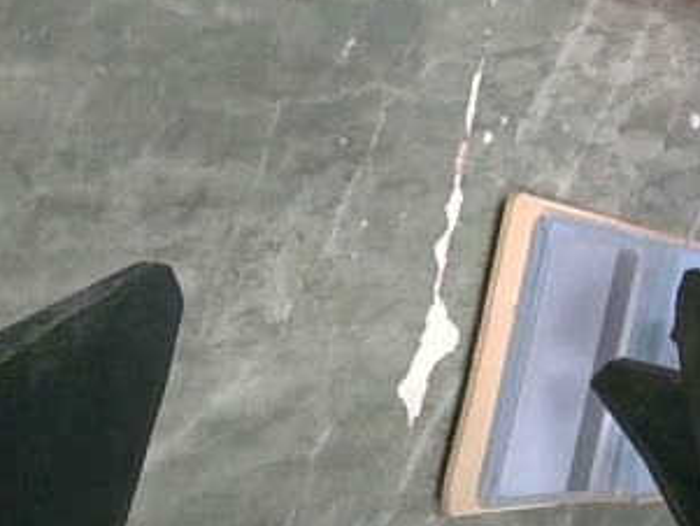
**depth from camera for point (561, 520)
Reply in plain English.**
Somewhere near 0.336 m.

**Estimate the distance from the camera to point (377, 40). Reply in plain English.**
Approximately 0.254 m.

**Point (617, 280) vs point (338, 131), which is nearer the lens? Reply in plain English.**
Pretty sure it's point (338, 131).

**Is point (522, 229) or point (698, 173) the nearer one? Reply in plain English.**
Point (522, 229) is in front.

**is point (643, 66) closer than 0.2 m to the camera
Answer yes or no.**
No

**How far off is point (377, 40) from point (338, 131)? Reply in plain English.**
About 0.029 m.

